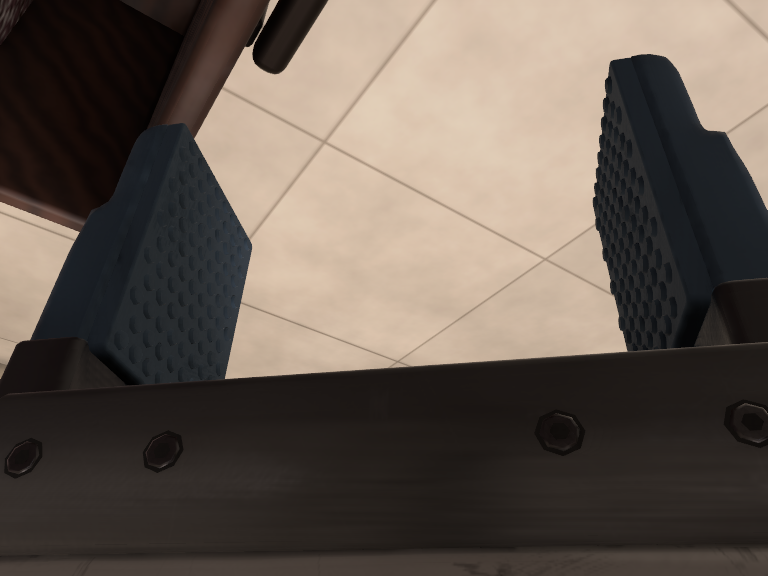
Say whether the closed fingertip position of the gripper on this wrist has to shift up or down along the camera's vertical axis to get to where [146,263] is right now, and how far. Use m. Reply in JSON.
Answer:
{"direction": "down", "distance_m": 0.021}

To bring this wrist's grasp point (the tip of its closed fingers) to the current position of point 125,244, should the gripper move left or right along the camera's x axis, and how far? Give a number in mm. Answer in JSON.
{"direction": "left", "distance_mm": 47}

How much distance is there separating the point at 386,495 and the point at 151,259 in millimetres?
63

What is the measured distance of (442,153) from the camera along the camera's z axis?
0.700m

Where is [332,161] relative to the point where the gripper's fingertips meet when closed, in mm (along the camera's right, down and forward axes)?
(-63, -121, 586)

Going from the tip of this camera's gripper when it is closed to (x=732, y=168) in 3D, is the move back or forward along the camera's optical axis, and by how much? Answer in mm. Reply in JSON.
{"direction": "back", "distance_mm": 43}

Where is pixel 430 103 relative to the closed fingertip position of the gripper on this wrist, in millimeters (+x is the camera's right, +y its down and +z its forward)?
(45, -168, 518)

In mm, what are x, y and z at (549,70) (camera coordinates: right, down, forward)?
(164, -215, 610)

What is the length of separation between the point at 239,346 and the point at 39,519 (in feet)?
3.328

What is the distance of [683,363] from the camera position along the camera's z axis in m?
0.064

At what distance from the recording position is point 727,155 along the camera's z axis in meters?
0.088

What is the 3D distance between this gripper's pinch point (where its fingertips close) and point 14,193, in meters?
0.211

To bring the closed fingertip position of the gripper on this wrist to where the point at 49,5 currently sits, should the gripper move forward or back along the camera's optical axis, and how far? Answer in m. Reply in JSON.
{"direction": "forward", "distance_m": 0.196}

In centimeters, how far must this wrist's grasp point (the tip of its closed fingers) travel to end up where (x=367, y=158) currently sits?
59.4

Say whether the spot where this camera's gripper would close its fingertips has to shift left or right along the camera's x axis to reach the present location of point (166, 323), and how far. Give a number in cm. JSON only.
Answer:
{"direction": "left", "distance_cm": 4.1}

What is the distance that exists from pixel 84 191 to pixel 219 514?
0.850 ft

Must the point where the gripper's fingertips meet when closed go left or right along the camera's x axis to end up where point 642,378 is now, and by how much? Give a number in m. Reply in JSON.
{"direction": "right", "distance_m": 0.023}

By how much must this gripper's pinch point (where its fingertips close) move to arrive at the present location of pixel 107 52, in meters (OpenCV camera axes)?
(-0.152, -0.101, 0.203)

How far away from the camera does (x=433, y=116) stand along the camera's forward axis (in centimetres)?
66.0

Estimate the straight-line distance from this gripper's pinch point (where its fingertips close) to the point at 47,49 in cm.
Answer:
26.8
